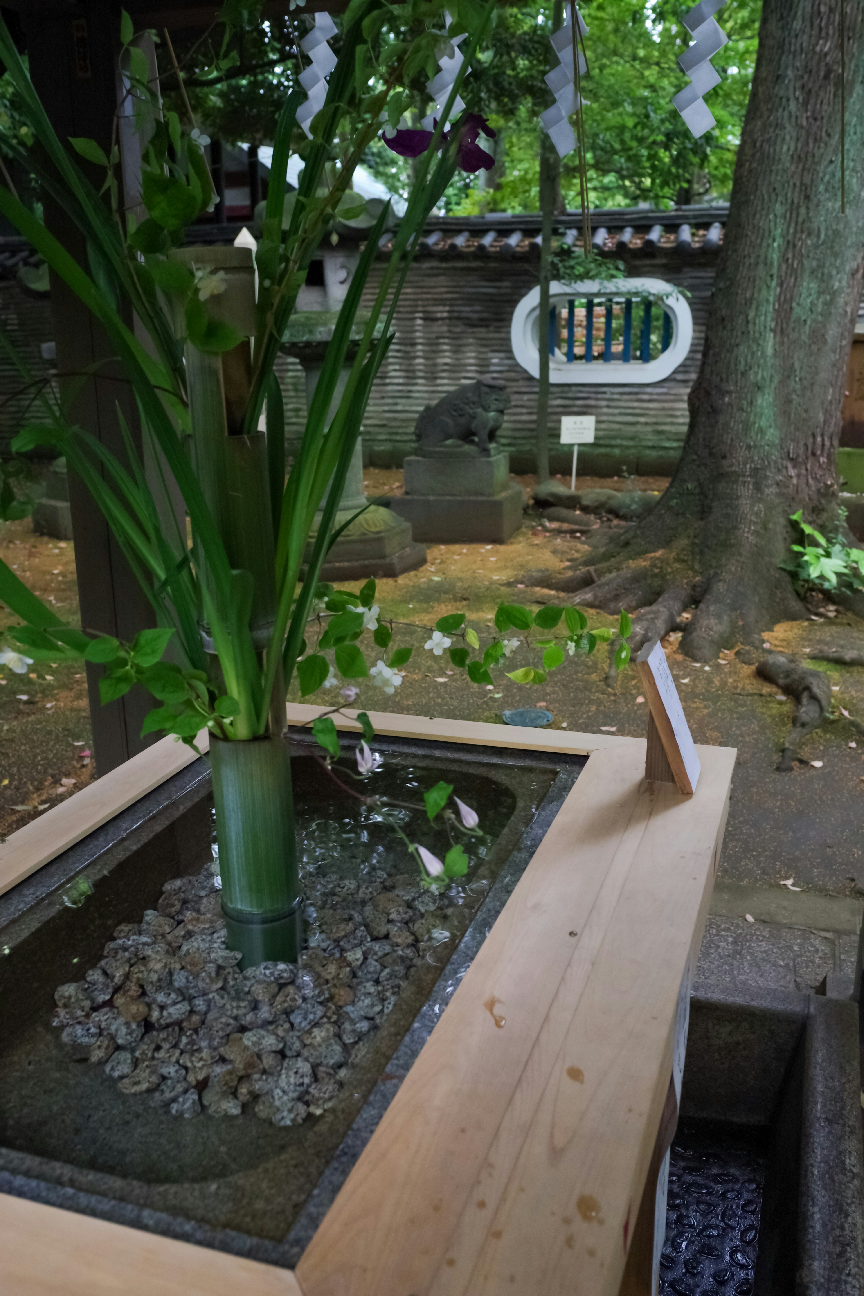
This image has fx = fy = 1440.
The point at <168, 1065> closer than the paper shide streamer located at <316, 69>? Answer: yes
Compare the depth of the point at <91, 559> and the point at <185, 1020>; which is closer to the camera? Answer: the point at <185, 1020>
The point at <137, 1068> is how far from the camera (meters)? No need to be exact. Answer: 2.5 m
